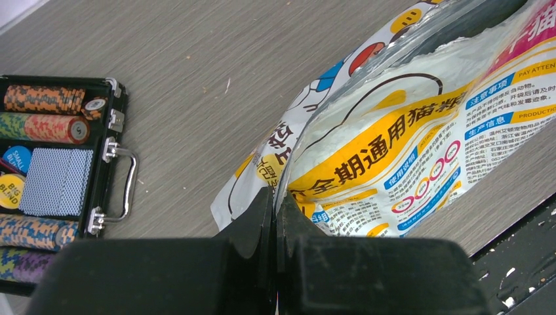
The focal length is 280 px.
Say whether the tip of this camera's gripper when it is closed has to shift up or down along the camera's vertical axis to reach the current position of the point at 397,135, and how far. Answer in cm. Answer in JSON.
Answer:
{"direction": "up", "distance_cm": 3.1}

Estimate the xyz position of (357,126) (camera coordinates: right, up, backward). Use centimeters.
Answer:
(3.9, 1.5, -13.8)

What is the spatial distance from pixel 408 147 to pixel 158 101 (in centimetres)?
37.1

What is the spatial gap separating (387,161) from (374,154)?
0.54 inches

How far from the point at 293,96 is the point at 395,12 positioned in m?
0.194

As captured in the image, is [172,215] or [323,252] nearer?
[323,252]

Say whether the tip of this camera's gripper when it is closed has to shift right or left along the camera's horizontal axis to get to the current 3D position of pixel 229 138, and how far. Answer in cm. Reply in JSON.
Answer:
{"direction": "left", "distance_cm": 6.5}

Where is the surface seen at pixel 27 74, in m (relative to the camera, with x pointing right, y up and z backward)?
(-0.411, 0.137, -0.460)

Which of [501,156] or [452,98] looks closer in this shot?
[452,98]

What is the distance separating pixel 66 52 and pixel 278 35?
350 mm

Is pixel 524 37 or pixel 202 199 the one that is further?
pixel 202 199

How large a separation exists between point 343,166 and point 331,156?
0.46 inches

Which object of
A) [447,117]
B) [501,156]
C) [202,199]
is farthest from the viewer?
[202,199]

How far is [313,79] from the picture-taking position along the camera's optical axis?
1.323 feet

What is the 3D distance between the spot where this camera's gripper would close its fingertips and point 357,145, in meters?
0.051

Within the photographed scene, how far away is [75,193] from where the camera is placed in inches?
15.00

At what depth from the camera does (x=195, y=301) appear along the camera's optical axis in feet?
0.097

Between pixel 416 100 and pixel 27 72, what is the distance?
0.589 metres

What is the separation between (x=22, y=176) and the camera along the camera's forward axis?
40.5 centimetres

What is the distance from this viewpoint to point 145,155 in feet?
1.352

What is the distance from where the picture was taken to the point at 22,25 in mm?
479

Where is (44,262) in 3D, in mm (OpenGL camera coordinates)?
(-296, -131, -355)

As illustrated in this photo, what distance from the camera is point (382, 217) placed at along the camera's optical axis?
0.211 m

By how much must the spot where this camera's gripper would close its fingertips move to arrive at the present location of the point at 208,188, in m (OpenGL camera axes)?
(-0.093, -0.023, -0.244)

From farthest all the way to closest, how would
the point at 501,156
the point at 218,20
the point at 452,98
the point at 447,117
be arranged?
1. the point at 218,20
2. the point at 501,156
3. the point at 447,117
4. the point at 452,98

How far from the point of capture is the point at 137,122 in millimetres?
423

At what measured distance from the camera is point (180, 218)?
39.0cm
